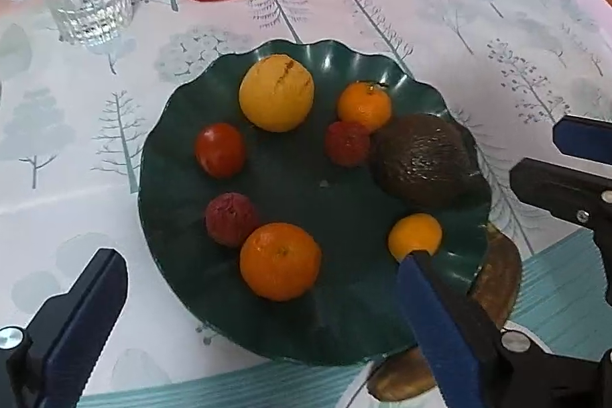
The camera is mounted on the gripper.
Vertical direction only, in the image: which way is the small red tomato located at [220, 145] from the green plate located at [347, 321], up or down?
up
In this wrist-camera shot, is the green plate located at [347, 321] to the right or the left of the small red tomato located at [220, 145]?
right
Does the small red tomato located at [220, 145] measure more than 20 millimeters in width? Reply YES or NO.
YES
